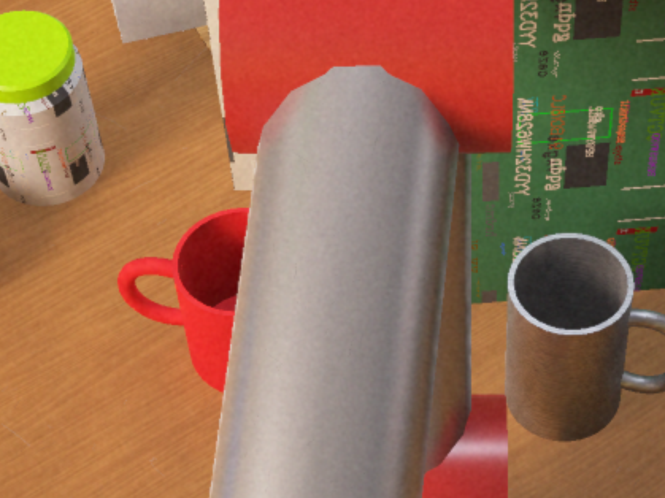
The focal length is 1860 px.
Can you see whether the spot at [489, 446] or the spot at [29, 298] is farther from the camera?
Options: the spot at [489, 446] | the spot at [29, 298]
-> the spot at [29, 298]
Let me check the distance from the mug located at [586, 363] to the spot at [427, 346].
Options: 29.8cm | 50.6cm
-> 29.8cm
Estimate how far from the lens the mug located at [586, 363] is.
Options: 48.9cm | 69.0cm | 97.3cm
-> 97.3cm
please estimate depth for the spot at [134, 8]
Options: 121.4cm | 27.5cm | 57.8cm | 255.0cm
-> 121.4cm
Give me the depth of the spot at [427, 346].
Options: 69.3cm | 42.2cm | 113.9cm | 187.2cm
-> 69.3cm
